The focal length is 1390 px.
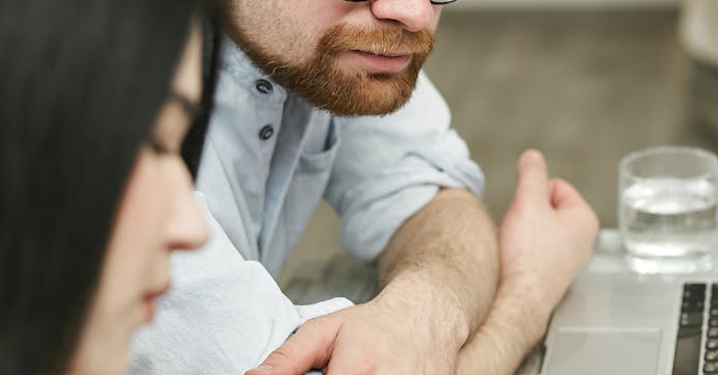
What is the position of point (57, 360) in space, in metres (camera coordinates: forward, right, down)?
(0.61, -0.13, 0.08)

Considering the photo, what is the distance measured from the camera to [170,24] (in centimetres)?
58

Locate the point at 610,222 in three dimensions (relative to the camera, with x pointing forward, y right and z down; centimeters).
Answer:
(284, 51, 7)

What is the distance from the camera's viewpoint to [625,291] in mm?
1252

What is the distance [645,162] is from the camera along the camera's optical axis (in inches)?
51.8

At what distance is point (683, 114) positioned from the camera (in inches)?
133

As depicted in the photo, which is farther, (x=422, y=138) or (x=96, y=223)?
(x=422, y=138)

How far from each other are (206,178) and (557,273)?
12.6 inches

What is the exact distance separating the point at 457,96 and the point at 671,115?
562mm

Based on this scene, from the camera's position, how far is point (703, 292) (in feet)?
3.99

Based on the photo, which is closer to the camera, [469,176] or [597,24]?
[469,176]

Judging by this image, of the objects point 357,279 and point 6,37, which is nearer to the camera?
point 6,37

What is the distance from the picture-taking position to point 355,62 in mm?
1195

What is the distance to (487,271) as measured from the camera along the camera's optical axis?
1.24 m

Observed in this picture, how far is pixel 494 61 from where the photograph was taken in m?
3.88

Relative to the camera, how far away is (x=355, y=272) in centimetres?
139

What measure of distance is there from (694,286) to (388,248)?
290mm

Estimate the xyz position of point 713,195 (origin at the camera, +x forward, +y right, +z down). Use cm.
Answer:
(128, 32, 1)

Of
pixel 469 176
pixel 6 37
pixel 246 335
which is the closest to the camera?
pixel 6 37

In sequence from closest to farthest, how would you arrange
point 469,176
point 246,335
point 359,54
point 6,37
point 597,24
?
point 6,37, point 246,335, point 359,54, point 469,176, point 597,24

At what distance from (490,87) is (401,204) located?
7.77 ft

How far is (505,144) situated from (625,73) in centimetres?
60

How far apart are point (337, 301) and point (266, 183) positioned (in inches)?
11.7
